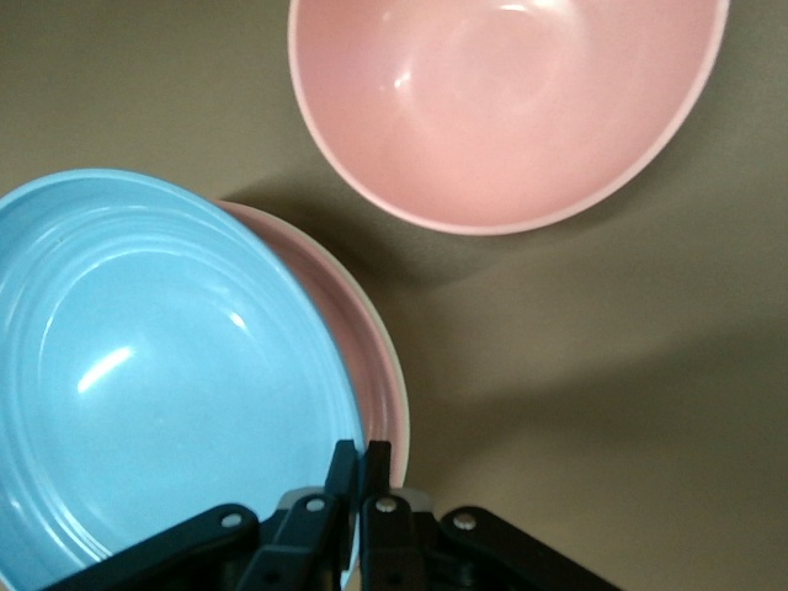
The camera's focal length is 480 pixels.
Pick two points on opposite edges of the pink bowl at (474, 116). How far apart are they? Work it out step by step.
Actual span ~ 12.0 cm
Opposite edges: (304, 117), (685, 117)
Apparent span = 685 - 304 = 381 px
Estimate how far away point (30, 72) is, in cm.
26.4
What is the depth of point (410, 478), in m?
0.231
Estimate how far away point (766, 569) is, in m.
0.196
